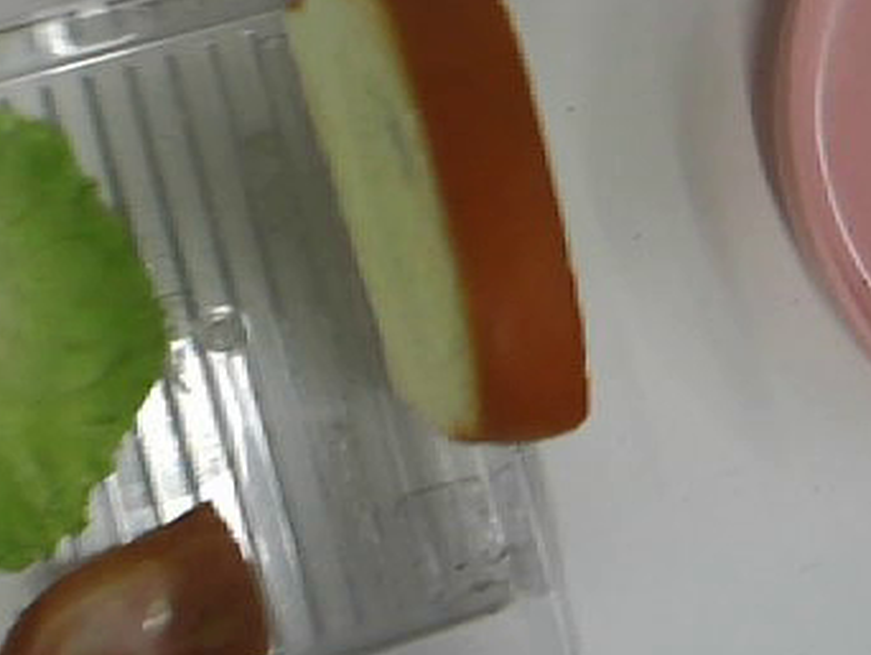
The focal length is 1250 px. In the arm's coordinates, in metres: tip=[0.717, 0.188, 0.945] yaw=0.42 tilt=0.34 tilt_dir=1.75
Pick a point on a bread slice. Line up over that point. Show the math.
Bread slice: pixel (403, 44)
Going straight down, the gripper lands at: (317, 269)
Error right in the image: about 0.009 m
Error up in the image: about 0.052 m
Image right, in the arm's axes = (cos(yaw), sin(yaw)) = (cos(0.42), sin(0.42)) = (0.913, 0.408)
Image up, in the arm's axes = (-sin(yaw), cos(yaw)) = (-0.408, 0.913)
Move = error right * image right + error up * image up = 0.009 * (0.913, 0.408) + 0.052 * (-0.408, 0.913) = (-0.013, 0.051) m
Goal = tip + move = (0.717, 0.188) + (-0.013, 0.051) = (0.704, 0.239) m
Length of the move = sqrt((-0.013)^2 + 0.051^2) = 0.053 m
Already lined up (within 0.02 m)? 0.053 >= 0.02, so no
